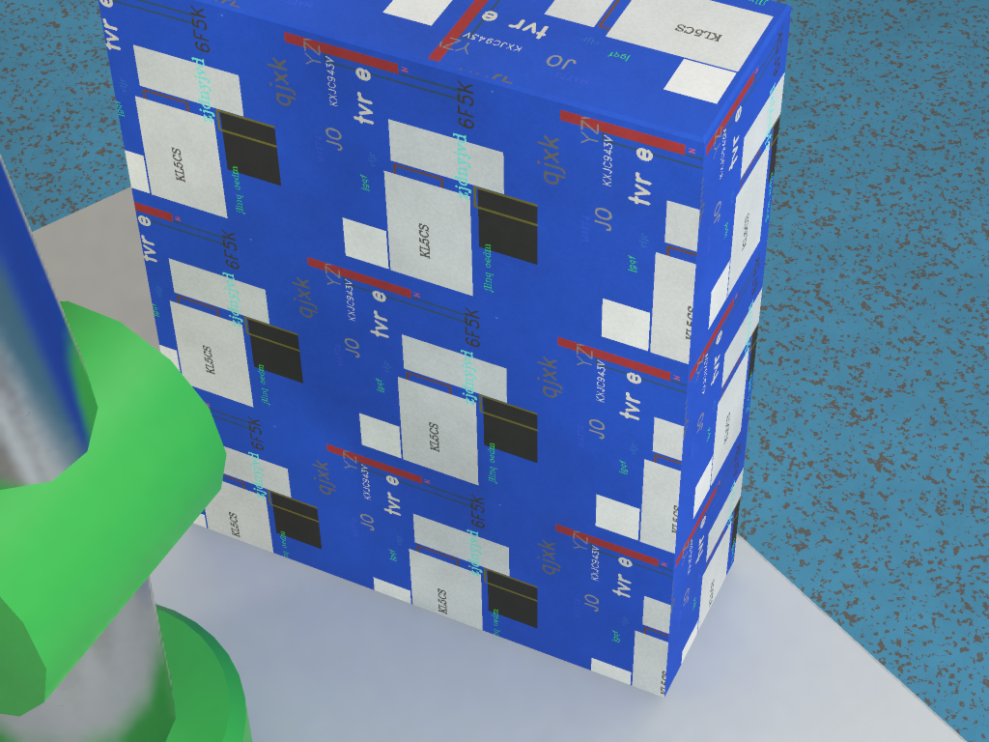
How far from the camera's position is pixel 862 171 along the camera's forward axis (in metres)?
1.756

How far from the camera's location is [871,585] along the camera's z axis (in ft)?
4.742

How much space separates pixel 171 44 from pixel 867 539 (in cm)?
104.1

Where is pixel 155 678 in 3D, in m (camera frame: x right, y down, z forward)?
(-0.086, 0.078, 0.533)

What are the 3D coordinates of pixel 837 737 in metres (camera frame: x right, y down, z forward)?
(0.096, 0.103, 0.590)

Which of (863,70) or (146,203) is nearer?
(146,203)

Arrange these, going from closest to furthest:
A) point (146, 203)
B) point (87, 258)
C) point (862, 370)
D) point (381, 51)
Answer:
1. point (381, 51)
2. point (146, 203)
3. point (87, 258)
4. point (862, 370)

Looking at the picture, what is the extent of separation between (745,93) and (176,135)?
5.83 inches

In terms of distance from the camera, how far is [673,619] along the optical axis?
0.579m

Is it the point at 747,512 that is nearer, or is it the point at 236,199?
the point at 236,199

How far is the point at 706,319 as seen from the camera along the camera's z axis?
507 mm

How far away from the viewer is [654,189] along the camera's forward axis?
0.472 m

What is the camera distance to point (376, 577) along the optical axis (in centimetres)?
62.4

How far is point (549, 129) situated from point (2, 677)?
175 millimetres

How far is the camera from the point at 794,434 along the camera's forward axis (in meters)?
1.546

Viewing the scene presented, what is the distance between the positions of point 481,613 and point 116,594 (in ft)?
0.509

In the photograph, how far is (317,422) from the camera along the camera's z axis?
58.6cm

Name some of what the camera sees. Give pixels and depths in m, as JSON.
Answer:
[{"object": "box", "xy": [468, 292], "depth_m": 0.522}]
